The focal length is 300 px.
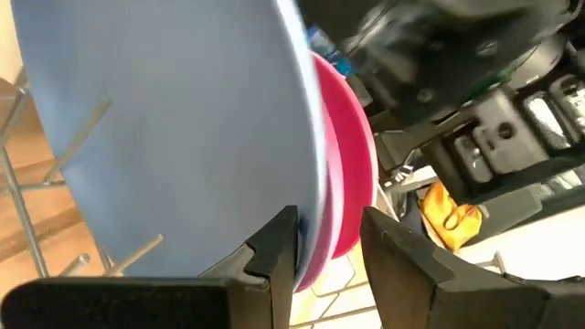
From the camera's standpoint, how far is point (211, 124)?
0.125 meters

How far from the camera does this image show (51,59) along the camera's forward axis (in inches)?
6.10

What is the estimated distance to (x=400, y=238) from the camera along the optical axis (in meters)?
0.076

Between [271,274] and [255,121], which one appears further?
[255,121]

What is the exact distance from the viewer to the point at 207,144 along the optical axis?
0.130 meters

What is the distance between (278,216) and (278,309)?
3.1cm

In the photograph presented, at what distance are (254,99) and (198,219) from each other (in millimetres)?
71

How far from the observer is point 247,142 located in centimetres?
11.5

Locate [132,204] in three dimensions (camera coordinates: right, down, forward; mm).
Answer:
(-91, 21, 166)

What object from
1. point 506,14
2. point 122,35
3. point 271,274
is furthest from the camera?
point 122,35

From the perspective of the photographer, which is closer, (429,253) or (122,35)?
(429,253)

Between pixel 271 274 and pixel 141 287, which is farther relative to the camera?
pixel 271 274

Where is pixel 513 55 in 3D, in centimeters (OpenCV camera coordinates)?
(7.4, -3.8, 9.9)

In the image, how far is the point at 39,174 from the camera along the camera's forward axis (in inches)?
8.22

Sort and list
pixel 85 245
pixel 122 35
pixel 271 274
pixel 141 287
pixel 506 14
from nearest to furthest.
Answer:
pixel 141 287 → pixel 271 274 → pixel 506 14 → pixel 122 35 → pixel 85 245

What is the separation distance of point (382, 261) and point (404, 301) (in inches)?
0.53

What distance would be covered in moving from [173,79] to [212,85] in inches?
0.96

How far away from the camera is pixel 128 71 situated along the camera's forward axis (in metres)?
0.141

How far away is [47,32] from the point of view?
146mm

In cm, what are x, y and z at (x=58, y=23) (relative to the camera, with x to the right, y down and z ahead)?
(-11.5, -7.0, 14.3)

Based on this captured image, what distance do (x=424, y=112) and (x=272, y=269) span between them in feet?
0.317

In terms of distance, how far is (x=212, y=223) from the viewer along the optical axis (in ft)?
0.457

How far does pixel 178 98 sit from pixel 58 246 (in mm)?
155
